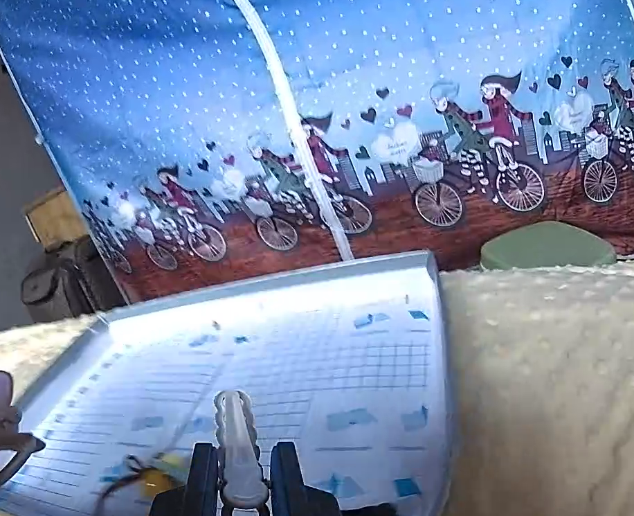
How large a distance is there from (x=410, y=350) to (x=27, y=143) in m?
2.821

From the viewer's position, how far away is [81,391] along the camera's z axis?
33.4cm

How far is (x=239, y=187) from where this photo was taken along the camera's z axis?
93.2 centimetres

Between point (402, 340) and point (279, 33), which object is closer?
point (402, 340)

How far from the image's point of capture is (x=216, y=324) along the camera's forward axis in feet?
1.236

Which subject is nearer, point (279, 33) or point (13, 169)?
point (279, 33)

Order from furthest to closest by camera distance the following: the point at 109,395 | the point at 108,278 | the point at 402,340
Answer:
the point at 108,278 > the point at 109,395 > the point at 402,340

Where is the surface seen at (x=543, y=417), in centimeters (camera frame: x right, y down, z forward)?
(11.7, 7.0, 18.0)

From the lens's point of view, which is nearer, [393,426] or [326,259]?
[393,426]

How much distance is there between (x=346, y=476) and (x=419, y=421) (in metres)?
0.049

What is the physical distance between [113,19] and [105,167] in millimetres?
413

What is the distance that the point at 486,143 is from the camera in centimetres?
74.1

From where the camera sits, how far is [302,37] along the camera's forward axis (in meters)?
0.765

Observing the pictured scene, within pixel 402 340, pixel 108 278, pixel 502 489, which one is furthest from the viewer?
pixel 108 278

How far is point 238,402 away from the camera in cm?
13.4

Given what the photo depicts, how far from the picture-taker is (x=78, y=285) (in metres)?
1.234

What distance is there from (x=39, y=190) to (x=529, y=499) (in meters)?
2.835

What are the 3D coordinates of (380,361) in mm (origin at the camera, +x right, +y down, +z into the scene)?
(41, 64, 264)

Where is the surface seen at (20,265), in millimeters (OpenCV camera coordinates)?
(-1693, -32, 2041)

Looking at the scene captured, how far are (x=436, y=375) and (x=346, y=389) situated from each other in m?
0.055

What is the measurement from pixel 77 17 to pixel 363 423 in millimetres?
1162

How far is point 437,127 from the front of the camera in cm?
75.1

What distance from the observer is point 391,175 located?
0.820m
